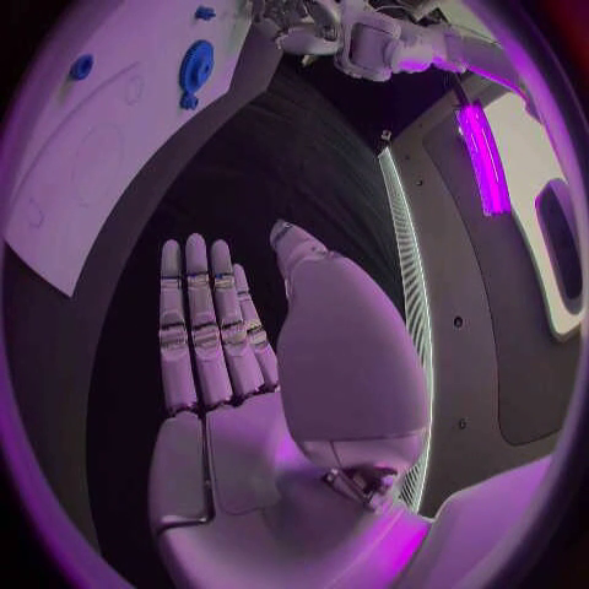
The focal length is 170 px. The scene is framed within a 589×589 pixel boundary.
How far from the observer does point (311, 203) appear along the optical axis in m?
0.987

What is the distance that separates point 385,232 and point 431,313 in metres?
0.832

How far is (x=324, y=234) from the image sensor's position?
990 mm

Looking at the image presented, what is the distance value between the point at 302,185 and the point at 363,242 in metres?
0.626

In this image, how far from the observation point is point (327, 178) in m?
1.160

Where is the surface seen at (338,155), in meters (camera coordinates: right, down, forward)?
(0.466, -1.093, 1.382)

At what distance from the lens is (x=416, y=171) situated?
5.294 feet

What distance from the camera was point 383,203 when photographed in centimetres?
177.9

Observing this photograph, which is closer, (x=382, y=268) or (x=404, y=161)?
(x=382, y=268)

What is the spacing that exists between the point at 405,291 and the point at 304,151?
1.470 m

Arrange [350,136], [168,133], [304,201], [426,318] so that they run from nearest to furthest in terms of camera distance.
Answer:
[168,133] < [304,201] < [426,318] < [350,136]

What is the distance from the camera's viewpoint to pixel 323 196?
1073 mm

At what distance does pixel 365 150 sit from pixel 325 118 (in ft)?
2.681

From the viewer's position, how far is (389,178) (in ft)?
6.711

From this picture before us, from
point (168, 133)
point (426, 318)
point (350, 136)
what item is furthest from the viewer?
point (350, 136)

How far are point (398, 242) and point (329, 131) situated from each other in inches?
51.66

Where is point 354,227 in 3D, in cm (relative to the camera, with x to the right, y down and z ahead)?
(49.8, -41.5, 121.3)

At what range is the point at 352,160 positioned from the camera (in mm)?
1555

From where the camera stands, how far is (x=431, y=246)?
137.0 centimetres

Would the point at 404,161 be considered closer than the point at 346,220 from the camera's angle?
No

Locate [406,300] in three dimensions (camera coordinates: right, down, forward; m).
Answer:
(1.210, 0.056, 1.482)

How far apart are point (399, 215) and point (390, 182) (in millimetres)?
562

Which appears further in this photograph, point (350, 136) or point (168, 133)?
point (350, 136)
